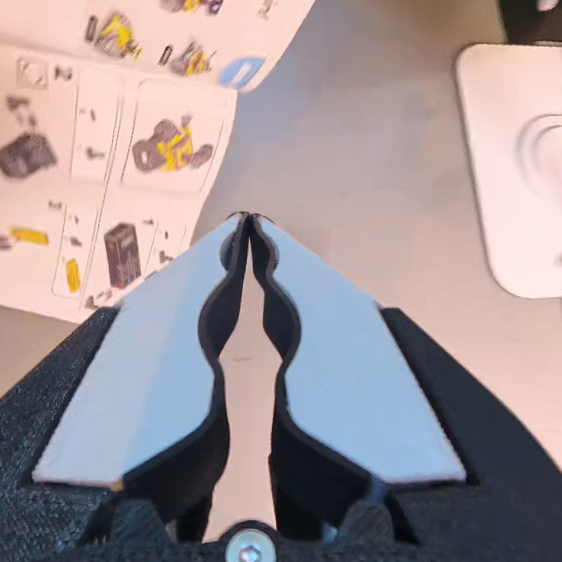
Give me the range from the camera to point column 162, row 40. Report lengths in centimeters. 17.8 cm
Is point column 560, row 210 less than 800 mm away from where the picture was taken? Yes
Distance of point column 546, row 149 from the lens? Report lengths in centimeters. 39.0 cm
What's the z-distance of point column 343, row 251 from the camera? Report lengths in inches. 13.8 in
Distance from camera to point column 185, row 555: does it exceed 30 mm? Yes
